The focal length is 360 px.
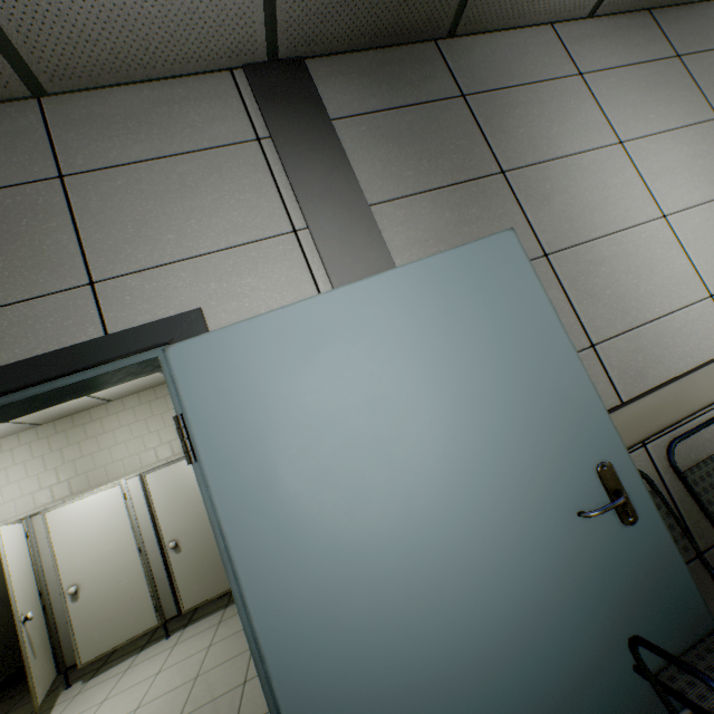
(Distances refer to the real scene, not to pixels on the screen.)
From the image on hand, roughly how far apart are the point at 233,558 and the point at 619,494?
133 cm

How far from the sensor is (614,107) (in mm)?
2076

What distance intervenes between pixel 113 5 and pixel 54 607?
571cm

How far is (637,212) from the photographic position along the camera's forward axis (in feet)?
6.29

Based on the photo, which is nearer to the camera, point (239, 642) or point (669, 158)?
point (669, 158)

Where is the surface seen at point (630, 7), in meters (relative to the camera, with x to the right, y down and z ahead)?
(1.72, -2.20, 2.25)

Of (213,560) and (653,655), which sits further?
(213,560)

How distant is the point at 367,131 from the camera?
1748 mm

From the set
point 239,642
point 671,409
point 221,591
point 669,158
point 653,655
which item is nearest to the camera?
point 653,655

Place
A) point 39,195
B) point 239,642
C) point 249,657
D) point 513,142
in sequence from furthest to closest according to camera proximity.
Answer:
point 239,642 > point 249,657 > point 513,142 > point 39,195

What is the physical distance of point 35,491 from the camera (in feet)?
17.6

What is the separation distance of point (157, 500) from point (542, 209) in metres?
5.15

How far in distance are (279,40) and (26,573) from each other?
5536mm

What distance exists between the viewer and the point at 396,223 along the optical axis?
65.1 inches

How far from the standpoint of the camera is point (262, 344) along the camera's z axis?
4.25ft

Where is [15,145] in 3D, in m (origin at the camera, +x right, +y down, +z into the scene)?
(-1.38, -0.85, 1.44)

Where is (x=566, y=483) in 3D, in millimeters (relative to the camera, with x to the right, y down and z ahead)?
(755, 457, 1288)

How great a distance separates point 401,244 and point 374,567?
130cm

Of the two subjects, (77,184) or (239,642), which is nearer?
(77,184)

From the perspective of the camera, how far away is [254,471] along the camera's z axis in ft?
3.96

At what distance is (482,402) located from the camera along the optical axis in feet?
4.34

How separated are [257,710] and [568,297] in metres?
3.27

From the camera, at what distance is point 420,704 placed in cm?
111
